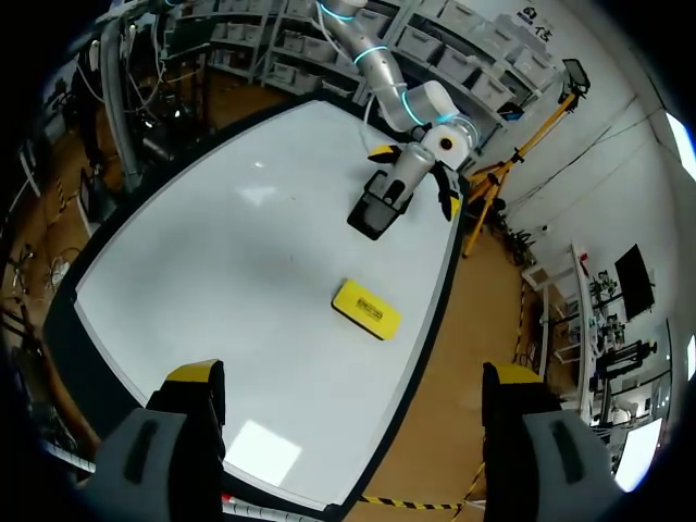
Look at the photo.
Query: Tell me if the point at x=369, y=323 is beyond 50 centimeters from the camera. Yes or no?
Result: No
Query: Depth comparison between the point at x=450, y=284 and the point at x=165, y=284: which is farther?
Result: The point at x=450, y=284
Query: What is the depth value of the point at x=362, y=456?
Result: Approximately 26.4 centimeters
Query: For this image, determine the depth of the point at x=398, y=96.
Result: Approximately 44.4 centimeters
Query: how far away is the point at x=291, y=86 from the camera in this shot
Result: Approximately 177.3 centimeters
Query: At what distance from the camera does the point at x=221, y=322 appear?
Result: Approximately 28.3 centimeters
